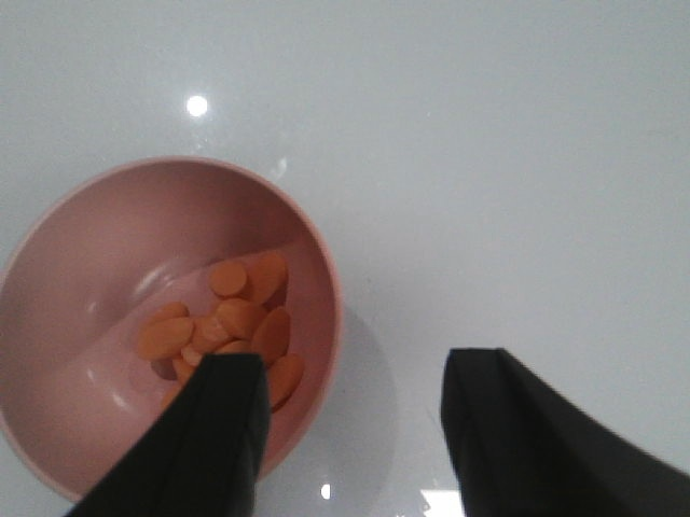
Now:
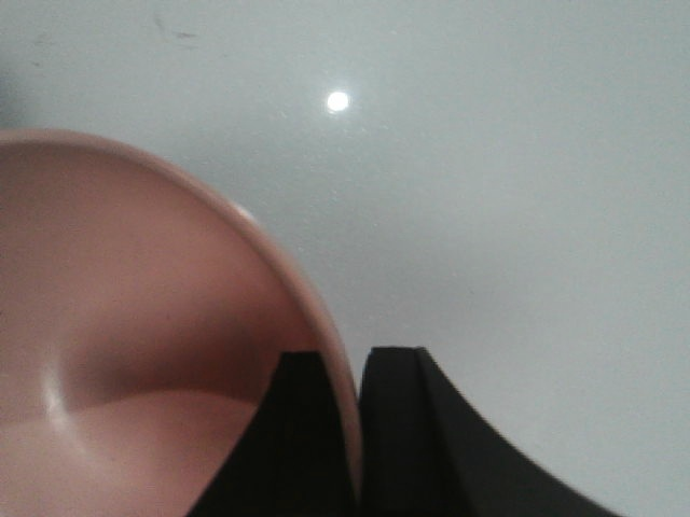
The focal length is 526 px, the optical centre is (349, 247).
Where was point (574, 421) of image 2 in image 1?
[370, 176]
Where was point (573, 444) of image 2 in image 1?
[374, 193]
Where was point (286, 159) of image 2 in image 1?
[65, 40]
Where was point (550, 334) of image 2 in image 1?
[336, 116]
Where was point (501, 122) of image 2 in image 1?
out of view
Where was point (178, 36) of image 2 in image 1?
out of view
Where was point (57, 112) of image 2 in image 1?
out of view
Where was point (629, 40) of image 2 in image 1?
out of view
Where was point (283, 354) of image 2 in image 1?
on the gripper
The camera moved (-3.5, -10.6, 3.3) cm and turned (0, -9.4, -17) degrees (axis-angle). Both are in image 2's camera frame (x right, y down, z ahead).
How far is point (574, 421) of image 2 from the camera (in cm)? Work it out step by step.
Match in image 1: (370, 176)
Lens distortion: small
Without the rotation = (370, 176) rotated by (0, 9.4, 17) degrees = (477, 197)
Shift in y = 197 - 421 = -224 px
Pixels from centre = 197 - 247 = -50 px
Depth = (focal length * move down - pixels from centre * move ahead) / shift = (526 * (-10.6) - (-50) * 3.3) / (-224) = (-5575.6 - (-165)) / (-224) = -5410.6 / (-224) = 24.2 cm
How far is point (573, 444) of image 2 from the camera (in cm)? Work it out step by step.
Match in image 1: (374, 193)
Lens distortion: small
Without the rotation = (374, 193) rotated by (0, 9.4, 17) degrees = (476, 215)
Shift in y = 215 - 444 = -229 px
Pixels from centre = 215 - 247 = -32 px
Depth = (focal length * move down - pixels from centre * move ahead) / shift = (526 * (-10.6) - (-32) * 3.3) / (-229) = (-5575.6 - (-105.6)) / (-229) = -5470 / (-229) = 23.9 cm
